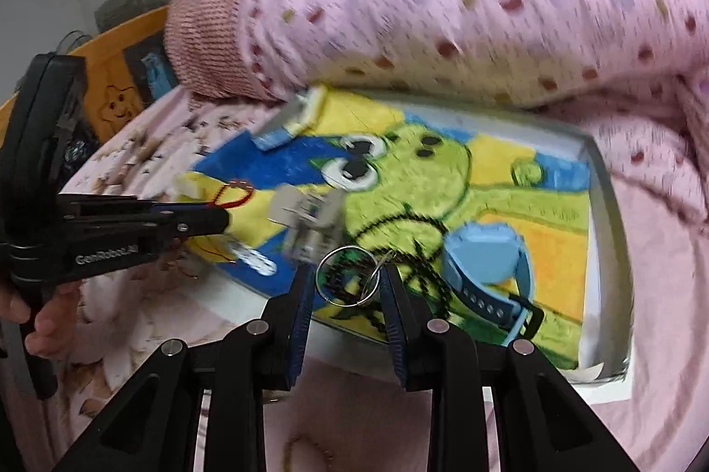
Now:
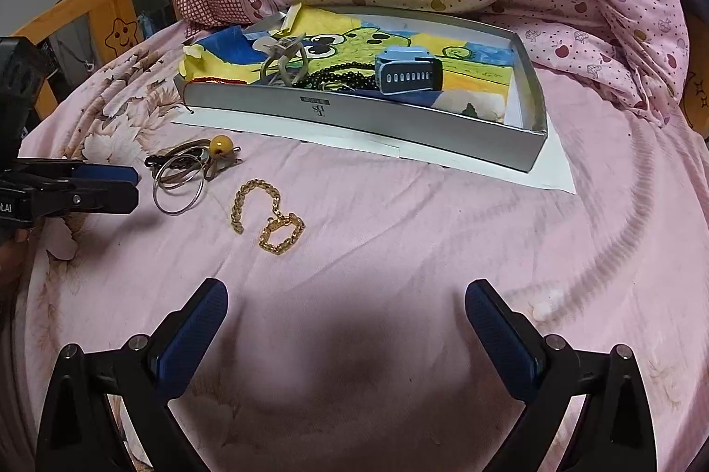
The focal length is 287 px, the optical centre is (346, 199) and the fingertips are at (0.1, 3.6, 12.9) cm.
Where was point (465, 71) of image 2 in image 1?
[541, 213]
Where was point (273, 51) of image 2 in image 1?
[297, 221]
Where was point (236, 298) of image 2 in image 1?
out of view
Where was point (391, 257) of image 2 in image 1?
out of view
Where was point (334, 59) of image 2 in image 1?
[378, 194]
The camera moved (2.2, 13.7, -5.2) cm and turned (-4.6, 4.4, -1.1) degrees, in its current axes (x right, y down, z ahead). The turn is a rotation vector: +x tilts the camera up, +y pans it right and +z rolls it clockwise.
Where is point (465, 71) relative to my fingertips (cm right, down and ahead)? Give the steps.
Match in image 1: (541, 213)
Lens distortion: too large to triangulate
Depth ≈ 27.0 cm
Right of the camera ≈ 13.0 cm
Down from the camera ≈ -13.9 cm
From the fingertips = (right, down, depth) - fingertips = (13.0, -13.9, 27.0) - (0.1, 3.6, 12.9) = (12.9, -17.5, 14.1) cm
If I closed now, would that point be between the fingertips? no
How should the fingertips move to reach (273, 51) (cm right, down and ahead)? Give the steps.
Match in image 1: (297, 221)
Lens distortion: too large to triangulate
Depth ≈ 24.0 cm
Right of the camera ≈ -6.9 cm
Down from the camera ≈ -14.0 cm
From the fingertips = (right, down, depth) - fingertips = (-6.9, -14.0, 24.0) - (0.1, 3.6, 12.9) = (-7.0, -17.6, 11.1) cm
If I closed now, would that point be between the fingertips? no
